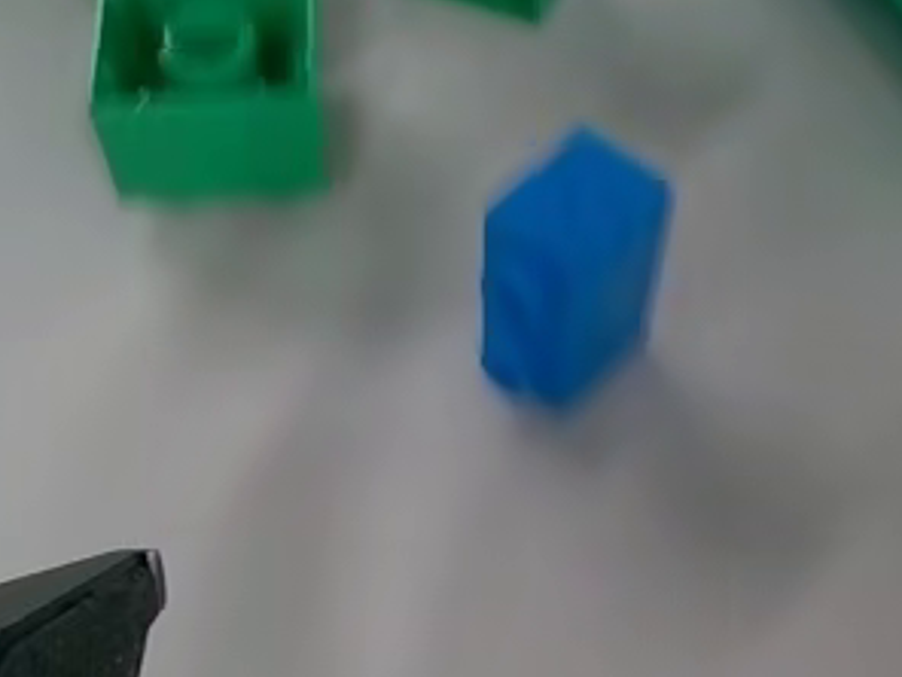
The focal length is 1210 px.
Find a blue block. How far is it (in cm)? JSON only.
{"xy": [577, 266], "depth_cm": 15.0}
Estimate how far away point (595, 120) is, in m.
0.21
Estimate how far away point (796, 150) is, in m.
0.20
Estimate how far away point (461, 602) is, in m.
0.17
